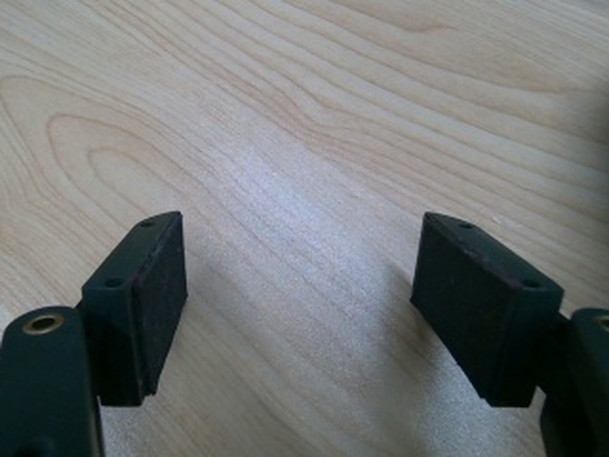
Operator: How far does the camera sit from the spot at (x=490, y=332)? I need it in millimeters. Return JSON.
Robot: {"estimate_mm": 73}
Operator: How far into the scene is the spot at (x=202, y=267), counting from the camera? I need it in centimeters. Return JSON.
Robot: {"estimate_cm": 11.0}
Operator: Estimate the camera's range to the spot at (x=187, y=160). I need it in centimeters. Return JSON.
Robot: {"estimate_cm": 12.6}
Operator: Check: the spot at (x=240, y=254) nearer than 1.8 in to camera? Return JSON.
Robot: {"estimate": false}
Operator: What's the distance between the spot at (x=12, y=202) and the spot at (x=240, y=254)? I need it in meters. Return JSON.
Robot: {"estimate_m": 0.070}
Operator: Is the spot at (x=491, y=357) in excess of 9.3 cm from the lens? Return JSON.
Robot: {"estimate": false}
